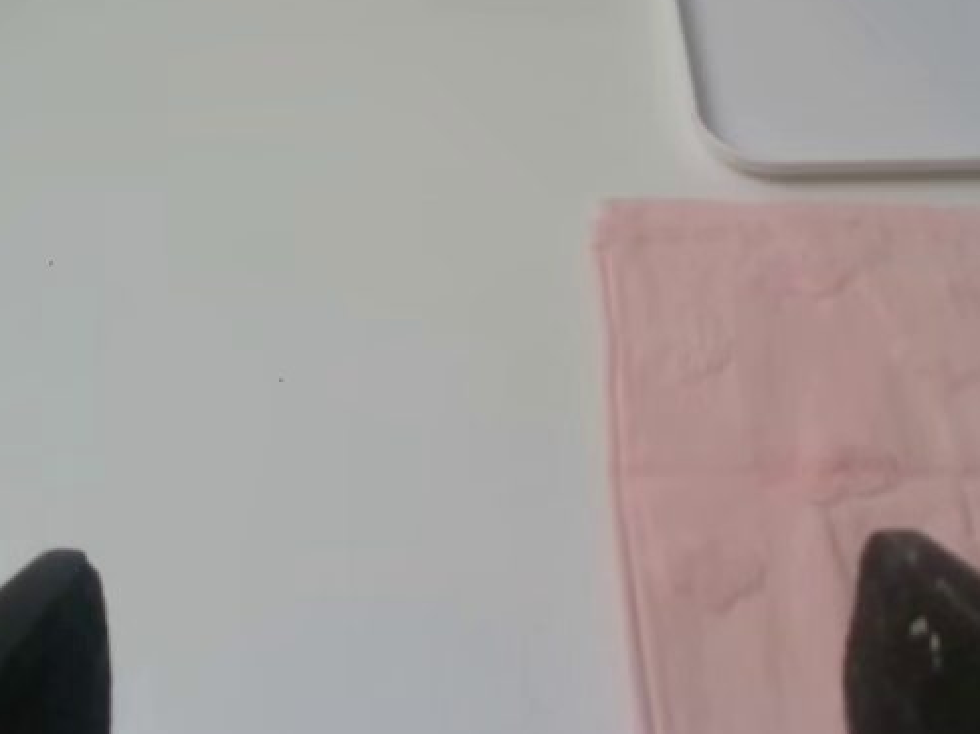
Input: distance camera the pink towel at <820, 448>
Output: 41.5 centimeters.
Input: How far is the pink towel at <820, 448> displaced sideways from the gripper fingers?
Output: Right by 13.1 centimeters.
